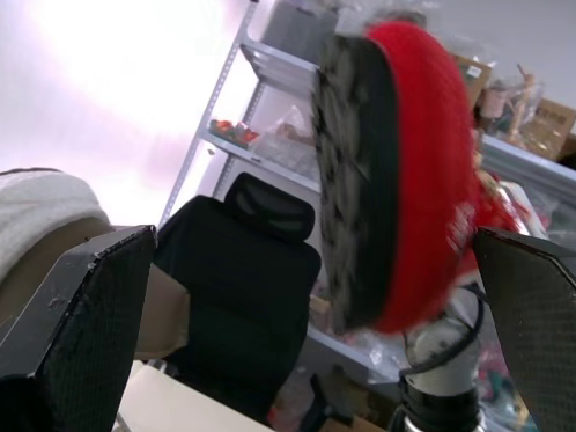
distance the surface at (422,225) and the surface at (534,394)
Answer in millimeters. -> Roughly 36mm in a straight line.
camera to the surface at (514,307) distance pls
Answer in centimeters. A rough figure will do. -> 9cm or so.
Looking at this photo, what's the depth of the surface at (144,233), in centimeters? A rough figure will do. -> The depth is 9cm.
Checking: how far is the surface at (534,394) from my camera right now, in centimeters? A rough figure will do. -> Maybe 8cm.
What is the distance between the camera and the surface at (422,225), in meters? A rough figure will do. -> About 0.09m from the camera.
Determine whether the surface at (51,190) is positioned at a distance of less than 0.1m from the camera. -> no
